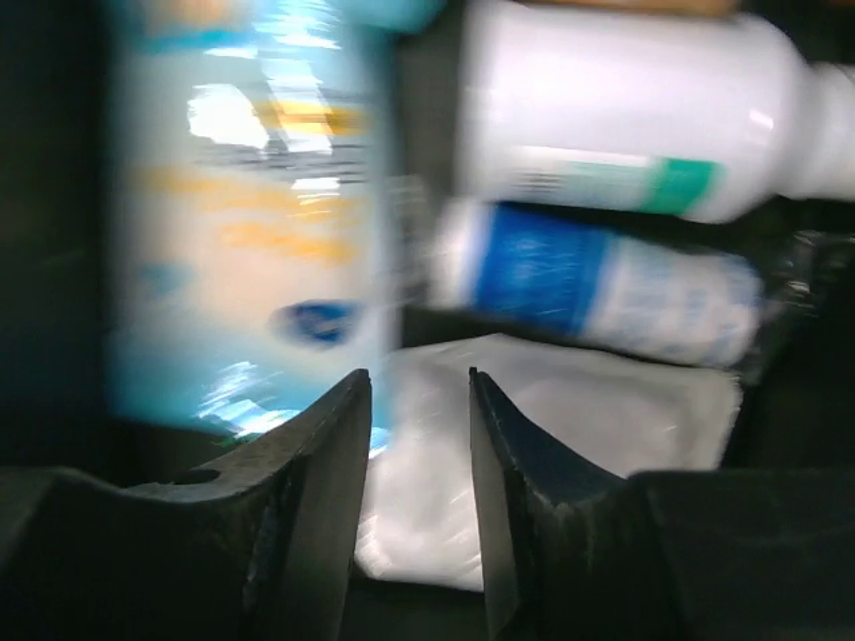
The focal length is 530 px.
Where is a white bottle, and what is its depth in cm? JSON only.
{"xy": [597, 286], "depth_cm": 12.9}
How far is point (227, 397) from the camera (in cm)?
17.0
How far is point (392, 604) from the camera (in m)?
0.207
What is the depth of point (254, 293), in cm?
15.3
